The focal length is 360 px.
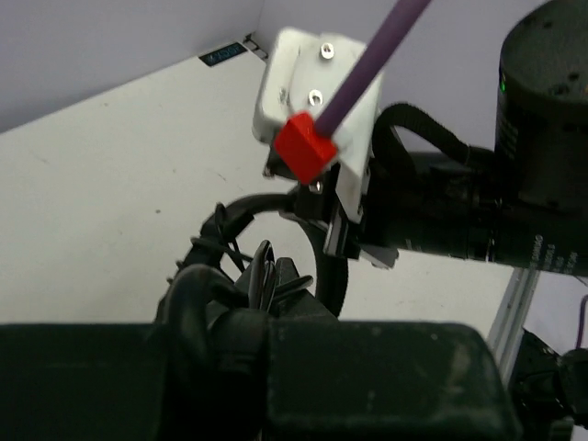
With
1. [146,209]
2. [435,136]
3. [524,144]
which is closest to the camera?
[524,144]

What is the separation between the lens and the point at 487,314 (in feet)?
1.900

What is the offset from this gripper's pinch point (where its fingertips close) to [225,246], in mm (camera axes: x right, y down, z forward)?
(-34, -2, 84)

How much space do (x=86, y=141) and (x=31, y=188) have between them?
102mm

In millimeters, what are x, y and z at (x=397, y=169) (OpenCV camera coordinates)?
(55, -27, 180)

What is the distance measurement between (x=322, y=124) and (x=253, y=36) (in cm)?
77.4

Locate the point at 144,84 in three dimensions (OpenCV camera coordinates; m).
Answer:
(-0.238, -0.234, 0.598)

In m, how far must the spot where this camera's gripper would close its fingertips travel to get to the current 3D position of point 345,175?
0.046

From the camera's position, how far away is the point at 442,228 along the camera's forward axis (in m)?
0.175

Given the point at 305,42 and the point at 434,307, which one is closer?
the point at 305,42

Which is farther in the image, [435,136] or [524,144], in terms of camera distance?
[435,136]

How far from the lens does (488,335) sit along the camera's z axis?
56.0 cm

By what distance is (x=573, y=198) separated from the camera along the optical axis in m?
0.129

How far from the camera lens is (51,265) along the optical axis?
41.6 centimetres

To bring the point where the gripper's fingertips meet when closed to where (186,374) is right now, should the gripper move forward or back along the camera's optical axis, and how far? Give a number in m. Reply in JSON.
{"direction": "back", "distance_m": 0.103}

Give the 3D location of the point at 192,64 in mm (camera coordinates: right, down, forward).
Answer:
(-174, -293, 659)

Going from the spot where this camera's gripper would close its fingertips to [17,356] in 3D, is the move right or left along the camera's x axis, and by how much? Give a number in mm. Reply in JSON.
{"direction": "left", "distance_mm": 19}

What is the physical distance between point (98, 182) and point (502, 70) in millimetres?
495

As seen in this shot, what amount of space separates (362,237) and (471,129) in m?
0.558

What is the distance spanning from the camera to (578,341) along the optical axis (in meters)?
0.606

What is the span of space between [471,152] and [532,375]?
51.6 centimetres

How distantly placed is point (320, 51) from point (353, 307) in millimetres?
428

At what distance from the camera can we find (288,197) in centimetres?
26.3

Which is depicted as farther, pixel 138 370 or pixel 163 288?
pixel 163 288

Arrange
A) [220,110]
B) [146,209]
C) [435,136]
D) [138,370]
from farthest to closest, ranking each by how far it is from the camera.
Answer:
[220,110] → [146,209] → [435,136] → [138,370]

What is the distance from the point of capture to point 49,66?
473 mm

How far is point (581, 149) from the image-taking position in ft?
0.354
